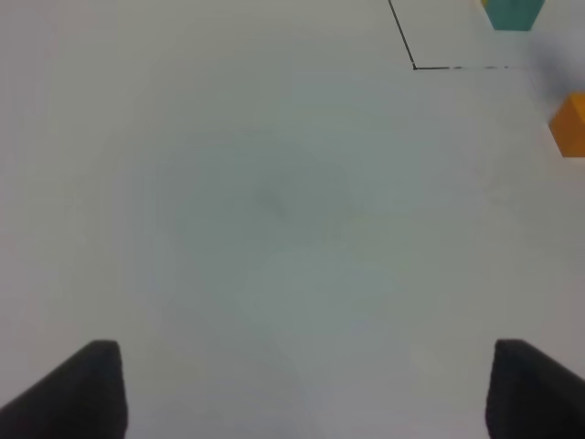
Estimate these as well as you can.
Do I correct left or right to get aligned with the orange block at x=568, y=125?
Answer: Right
Looking down the gripper's axis, how far ahead of the tips is the orange block at x=568, y=125?
Answer: 14.8 in
